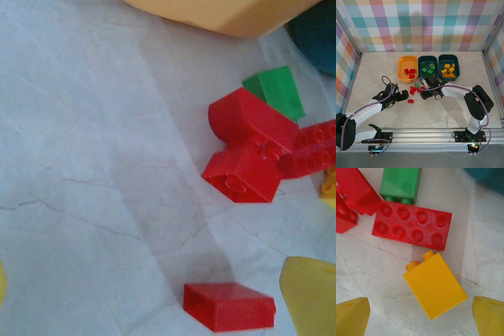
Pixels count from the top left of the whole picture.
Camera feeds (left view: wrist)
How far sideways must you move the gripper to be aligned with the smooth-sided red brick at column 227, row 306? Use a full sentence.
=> To line the gripper up with the smooth-sided red brick at column 227, row 306, it needs to move 44 mm to the right.
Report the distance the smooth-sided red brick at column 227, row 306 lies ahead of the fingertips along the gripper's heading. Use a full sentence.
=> Along the tool axis, the smooth-sided red brick at column 227, row 306 sits beyond the tool tip by 25 mm.
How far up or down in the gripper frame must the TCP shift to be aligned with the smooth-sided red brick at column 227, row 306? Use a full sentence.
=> In the wrist camera image, the vertical offset of the smooth-sided red brick at column 227, row 306 from the gripper's pointing line is 51 mm down.
